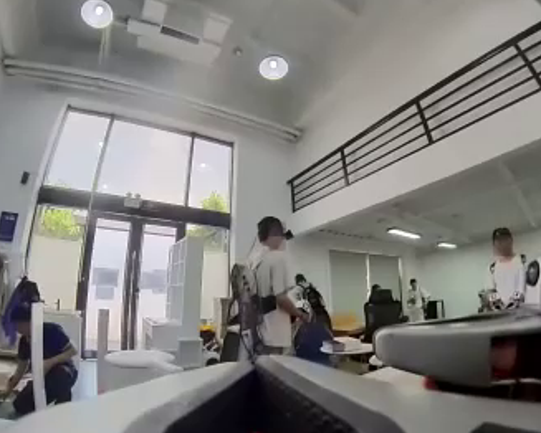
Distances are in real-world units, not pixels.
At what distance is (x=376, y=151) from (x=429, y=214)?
4.862 feet

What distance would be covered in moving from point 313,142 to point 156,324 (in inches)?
154.77

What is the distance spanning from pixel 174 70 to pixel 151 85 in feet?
1.90

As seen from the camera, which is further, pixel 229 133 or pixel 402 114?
pixel 229 133

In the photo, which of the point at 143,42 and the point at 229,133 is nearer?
the point at 143,42

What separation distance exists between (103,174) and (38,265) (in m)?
1.64

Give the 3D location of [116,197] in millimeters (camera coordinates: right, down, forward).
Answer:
(-2307, -323, 3348)

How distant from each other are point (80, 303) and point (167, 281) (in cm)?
127.4

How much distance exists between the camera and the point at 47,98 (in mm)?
2766

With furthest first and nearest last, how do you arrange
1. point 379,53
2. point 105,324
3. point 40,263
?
point 379,53
point 40,263
point 105,324

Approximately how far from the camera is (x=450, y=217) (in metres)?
3.93

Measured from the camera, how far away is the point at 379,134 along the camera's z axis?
337.0 cm

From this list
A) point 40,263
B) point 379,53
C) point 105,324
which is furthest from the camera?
point 379,53

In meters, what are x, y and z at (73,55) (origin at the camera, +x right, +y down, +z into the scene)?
(-3.026, -2.674, 2.915)

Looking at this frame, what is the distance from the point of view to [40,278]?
2.43m

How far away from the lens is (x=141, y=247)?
3.43 m

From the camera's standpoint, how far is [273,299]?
166.4cm

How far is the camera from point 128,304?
3066 mm

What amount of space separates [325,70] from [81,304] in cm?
559.5

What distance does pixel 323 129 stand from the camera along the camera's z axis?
14.436 ft

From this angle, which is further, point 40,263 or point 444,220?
point 444,220

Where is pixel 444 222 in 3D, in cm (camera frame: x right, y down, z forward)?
(318.9, 6.0, 418.0)

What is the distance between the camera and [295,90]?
15.789ft
